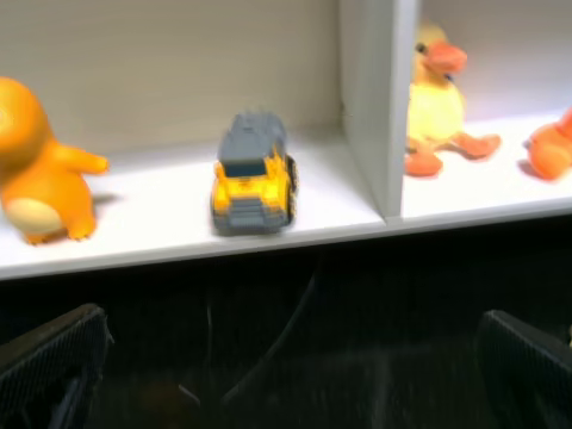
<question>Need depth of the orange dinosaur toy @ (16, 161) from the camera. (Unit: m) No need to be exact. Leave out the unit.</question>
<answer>0.27</answer>
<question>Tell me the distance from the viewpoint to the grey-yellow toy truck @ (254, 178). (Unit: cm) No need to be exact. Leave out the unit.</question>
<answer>29</answer>
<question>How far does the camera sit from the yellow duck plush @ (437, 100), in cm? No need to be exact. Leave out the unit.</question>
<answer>35</answer>
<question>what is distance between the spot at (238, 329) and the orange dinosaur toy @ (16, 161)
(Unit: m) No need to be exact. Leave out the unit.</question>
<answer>0.22</answer>
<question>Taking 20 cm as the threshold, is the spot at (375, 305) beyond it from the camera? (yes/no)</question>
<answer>yes</answer>
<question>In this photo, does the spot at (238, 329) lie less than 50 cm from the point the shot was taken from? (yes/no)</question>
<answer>yes</answer>
